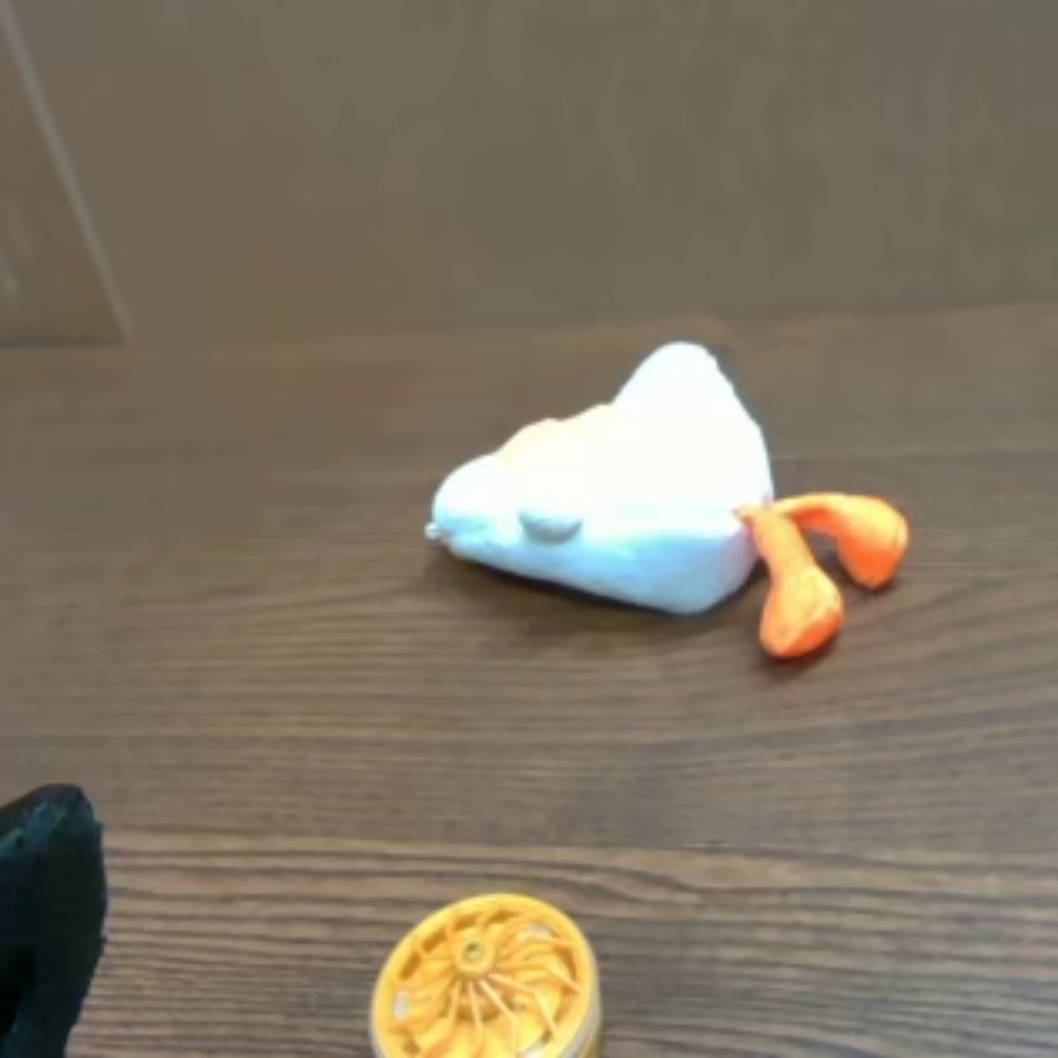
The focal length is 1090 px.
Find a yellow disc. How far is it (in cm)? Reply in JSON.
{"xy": [490, 972], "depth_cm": 24.6}
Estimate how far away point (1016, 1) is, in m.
0.52
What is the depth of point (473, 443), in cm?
51.7
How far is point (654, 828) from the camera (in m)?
0.31
